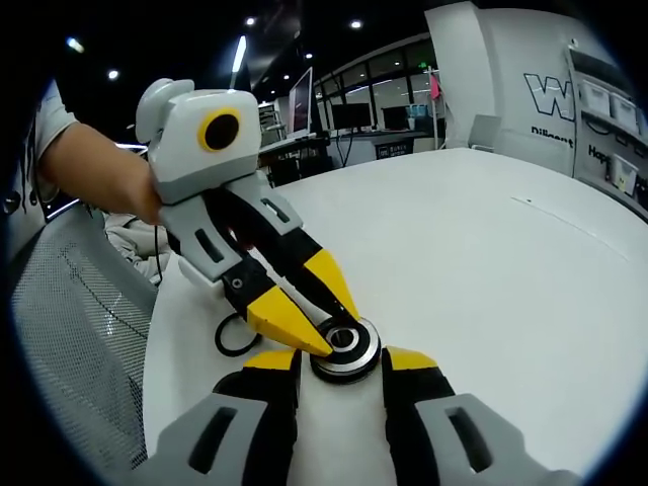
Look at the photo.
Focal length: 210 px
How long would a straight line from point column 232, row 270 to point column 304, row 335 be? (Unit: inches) 2.0
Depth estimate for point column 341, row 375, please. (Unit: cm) 10.4
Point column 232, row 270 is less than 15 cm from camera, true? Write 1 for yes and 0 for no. 1
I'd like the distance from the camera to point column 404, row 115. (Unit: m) 2.586
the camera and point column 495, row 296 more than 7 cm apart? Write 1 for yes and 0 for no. 1
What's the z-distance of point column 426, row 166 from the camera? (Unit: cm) 51.9
